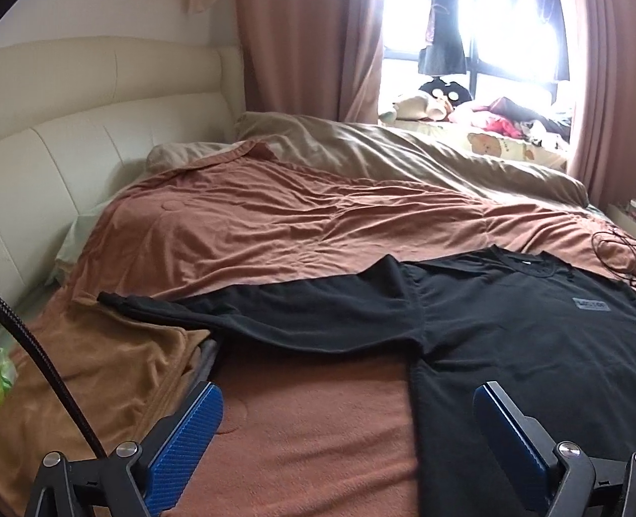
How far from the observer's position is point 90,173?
0.681m

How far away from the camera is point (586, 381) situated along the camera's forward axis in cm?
28.0

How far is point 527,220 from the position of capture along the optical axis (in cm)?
74.0

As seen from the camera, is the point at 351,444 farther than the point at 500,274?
No

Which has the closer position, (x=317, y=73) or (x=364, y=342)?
(x=364, y=342)

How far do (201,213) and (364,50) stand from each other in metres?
1.223

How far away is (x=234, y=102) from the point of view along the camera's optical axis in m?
1.523

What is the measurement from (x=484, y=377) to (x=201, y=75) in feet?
5.284

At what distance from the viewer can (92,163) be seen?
0.689m

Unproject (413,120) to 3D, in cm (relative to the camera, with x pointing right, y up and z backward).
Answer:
(50.5, 77.4, -153.6)

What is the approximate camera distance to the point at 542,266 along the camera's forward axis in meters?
0.577

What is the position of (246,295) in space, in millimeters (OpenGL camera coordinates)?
(-120, -61, -508)

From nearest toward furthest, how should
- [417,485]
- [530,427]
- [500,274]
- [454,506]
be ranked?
1. [530,427]
2. [454,506]
3. [417,485]
4. [500,274]

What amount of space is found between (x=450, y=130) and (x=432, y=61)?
1.892ft

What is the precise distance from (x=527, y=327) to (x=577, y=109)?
1.654m

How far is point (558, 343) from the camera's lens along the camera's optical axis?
361mm

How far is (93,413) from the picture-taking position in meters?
0.229

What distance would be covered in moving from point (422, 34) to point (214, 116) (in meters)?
1.374

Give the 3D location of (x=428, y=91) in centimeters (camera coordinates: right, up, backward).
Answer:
(75.6, 123.1, -191.5)

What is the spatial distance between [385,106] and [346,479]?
5.481 ft

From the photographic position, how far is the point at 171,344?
30.1cm

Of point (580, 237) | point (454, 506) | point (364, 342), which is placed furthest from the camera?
point (580, 237)

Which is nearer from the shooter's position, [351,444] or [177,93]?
[351,444]
